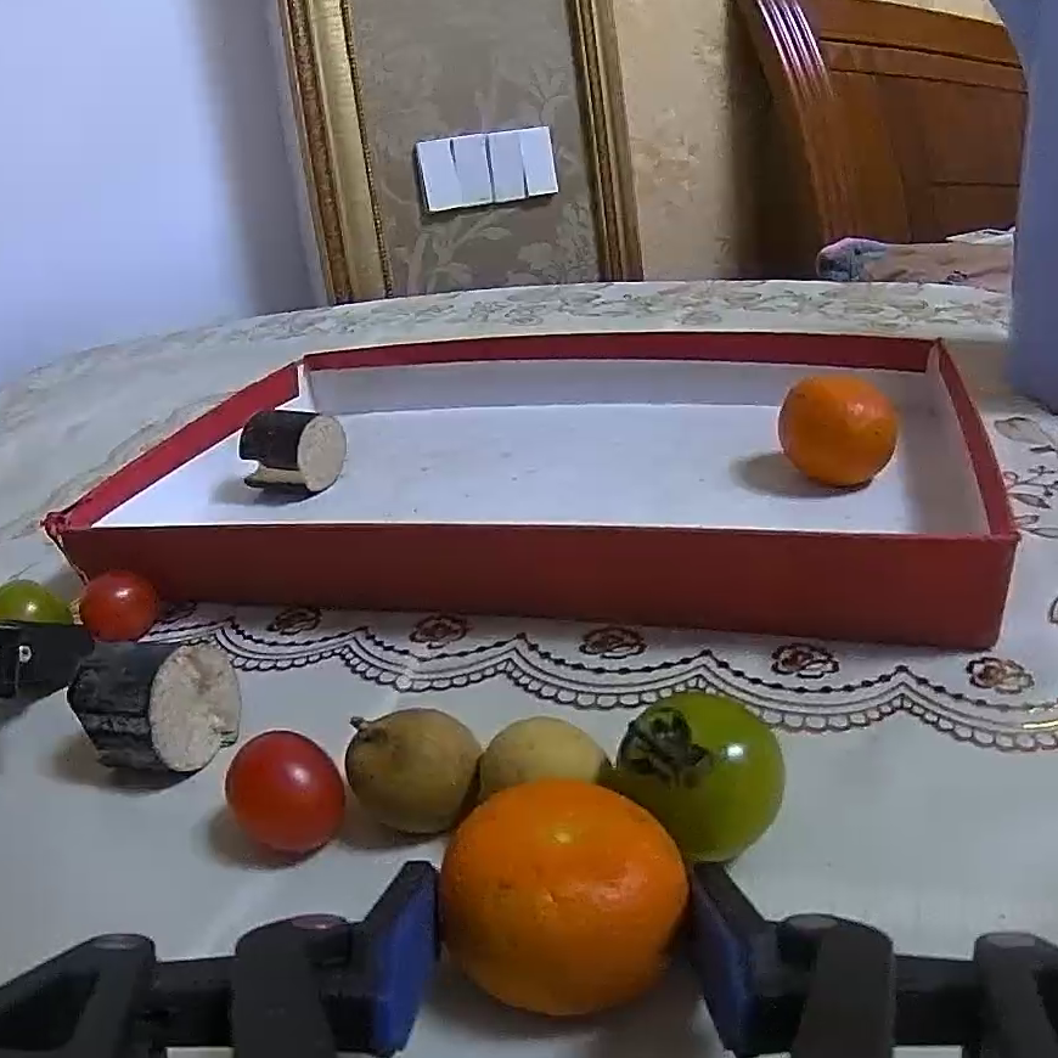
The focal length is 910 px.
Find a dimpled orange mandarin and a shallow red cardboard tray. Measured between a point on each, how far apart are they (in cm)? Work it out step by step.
Dimpled orange mandarin: at (564, 896), depth ≈ 12.5 cm
Shallow red cardboard tray: at (538, 590), depth ≈ 25.8 cm
Offset in the image plane ≈ 5.4 cm
Depth offset = 25.8 - 12.5 = 13.3 cm
Straight-line distance = √(offset in the image plane² + depth offset²) = √(5.4² + 13.3²) = 14.4 cm
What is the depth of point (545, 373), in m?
0.42
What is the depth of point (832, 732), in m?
0.21
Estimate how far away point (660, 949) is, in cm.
13.0
